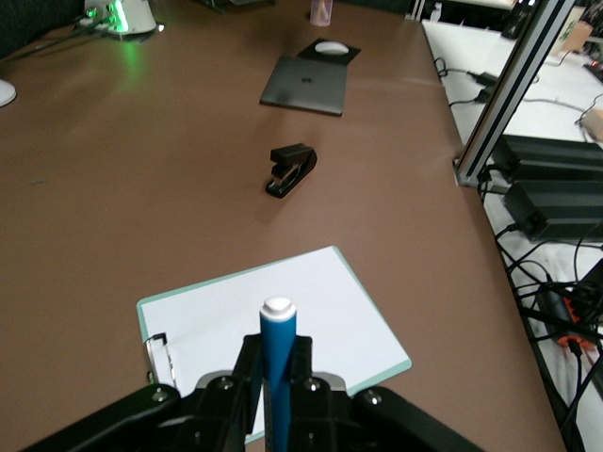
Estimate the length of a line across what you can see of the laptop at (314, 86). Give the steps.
True size ~ 20.6 cm
Edge pixels: (270, 79), (344, 91)
Apparent size = sqrt((344 - 270)**2 + (91 - 79)**2) = 75 px
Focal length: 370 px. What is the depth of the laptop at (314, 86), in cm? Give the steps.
Depth = focal length * true size / apparent size = 370 * 20.6 / 75 = 101.6 cm
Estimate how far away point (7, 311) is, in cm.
46.1
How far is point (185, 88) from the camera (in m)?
0.92
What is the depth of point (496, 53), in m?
1.42
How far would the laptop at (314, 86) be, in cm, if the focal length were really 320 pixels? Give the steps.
Depth = focal length * true size / apparent size = 320 * 20.6 / 75 = 87.9 cm
